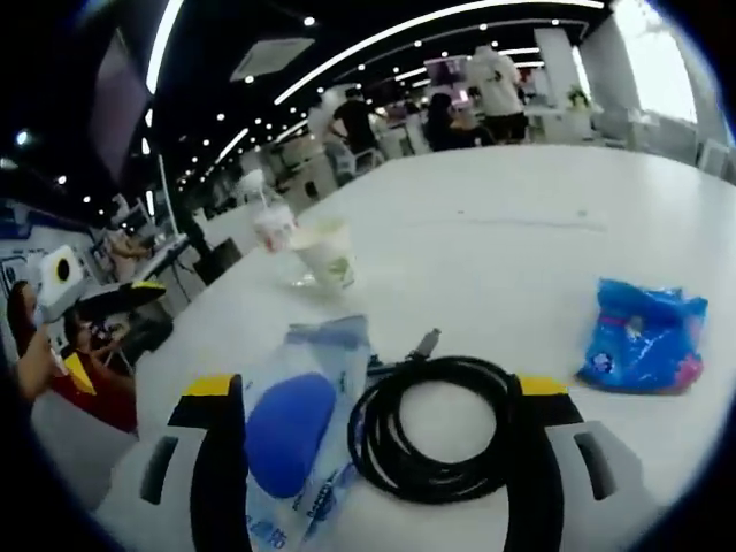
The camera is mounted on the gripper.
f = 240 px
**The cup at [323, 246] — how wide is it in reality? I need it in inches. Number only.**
2.2

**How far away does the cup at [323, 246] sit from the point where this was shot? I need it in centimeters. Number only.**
24.5

